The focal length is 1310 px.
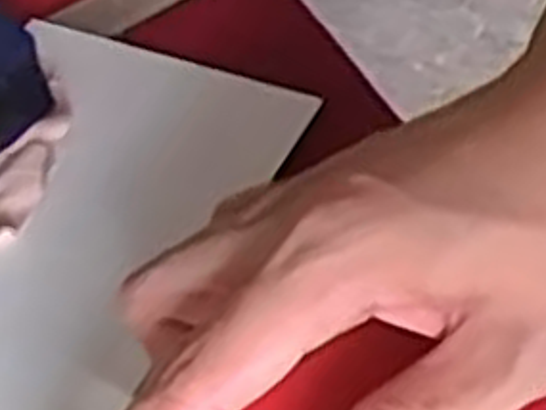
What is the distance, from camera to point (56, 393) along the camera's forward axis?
1.104 ft

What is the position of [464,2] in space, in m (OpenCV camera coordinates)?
(0.254, -0.270, 1.770)

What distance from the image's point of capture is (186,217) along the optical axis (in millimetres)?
382

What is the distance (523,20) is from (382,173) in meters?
1.602

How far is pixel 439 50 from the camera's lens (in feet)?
5.576

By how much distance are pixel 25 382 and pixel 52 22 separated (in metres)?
0.160

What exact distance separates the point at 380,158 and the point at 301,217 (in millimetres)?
26

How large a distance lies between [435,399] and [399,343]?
0.057 ft

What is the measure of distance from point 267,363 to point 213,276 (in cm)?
3.0

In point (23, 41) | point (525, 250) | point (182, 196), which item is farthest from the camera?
point (23, 41)

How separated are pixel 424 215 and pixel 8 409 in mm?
123

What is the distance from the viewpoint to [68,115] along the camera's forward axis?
405 mm

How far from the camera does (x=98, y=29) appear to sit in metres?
0.451

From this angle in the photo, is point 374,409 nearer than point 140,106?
Yes

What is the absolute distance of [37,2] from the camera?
0.471 m

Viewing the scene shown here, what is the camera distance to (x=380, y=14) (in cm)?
168.9

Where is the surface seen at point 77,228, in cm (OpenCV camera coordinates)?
(-5.7, 0.7, 37.7)

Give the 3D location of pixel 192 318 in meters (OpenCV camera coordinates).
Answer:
(-0.019, 0.027, 0.312)

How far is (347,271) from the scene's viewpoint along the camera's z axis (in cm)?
28.1

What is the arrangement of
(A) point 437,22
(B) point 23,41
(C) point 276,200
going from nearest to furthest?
1. (C) point 276,200
2. (B) point 23,41
3. (A) point 437,22

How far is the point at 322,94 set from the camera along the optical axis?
42.5 cm

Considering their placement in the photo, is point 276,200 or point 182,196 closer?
point 276,200

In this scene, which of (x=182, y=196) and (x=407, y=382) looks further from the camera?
(x=182, y=196)
